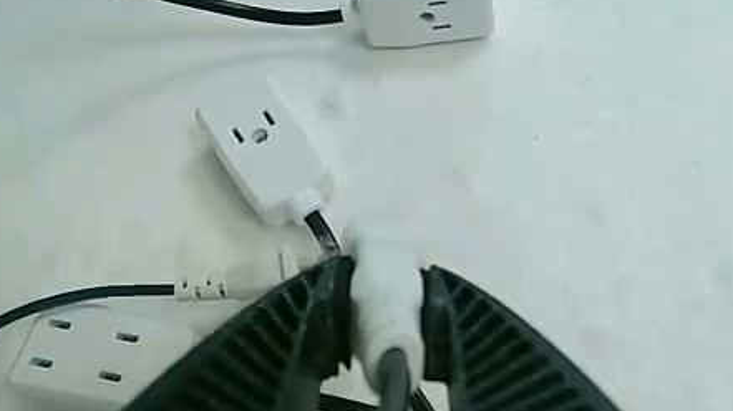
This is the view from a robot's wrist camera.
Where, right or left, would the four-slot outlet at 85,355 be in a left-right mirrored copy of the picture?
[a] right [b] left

[a] right

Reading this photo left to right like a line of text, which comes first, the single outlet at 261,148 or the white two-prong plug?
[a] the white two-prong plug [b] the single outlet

[b] the single outlet

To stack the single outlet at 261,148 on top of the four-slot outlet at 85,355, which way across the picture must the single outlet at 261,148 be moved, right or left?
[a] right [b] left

[b] left

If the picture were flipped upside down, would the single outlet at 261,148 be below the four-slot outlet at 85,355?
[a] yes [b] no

[a] yes

